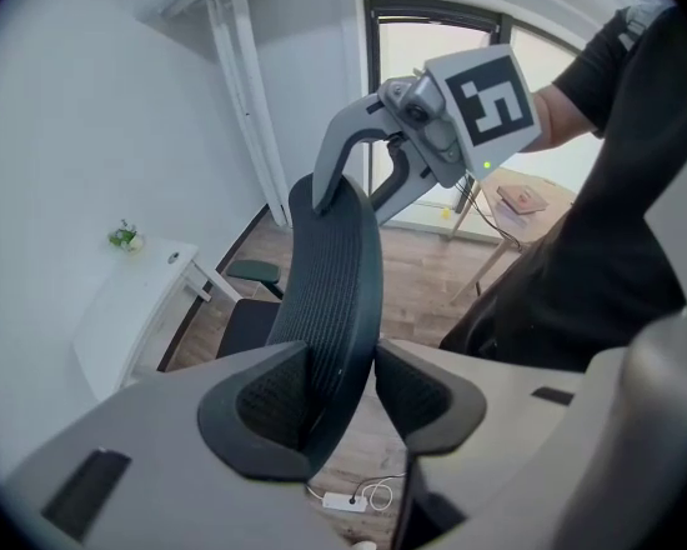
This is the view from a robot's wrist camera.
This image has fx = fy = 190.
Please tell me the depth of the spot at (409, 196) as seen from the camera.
roughly 6.3 in
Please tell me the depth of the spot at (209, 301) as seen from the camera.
roughly 59.8 in
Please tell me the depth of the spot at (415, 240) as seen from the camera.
roughly 67.7 in
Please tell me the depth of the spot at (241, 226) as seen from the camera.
roughly 71.3 in
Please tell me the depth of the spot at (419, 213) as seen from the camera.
roughly 70.1 in
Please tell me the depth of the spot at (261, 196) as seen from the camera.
roughly 77.4 in
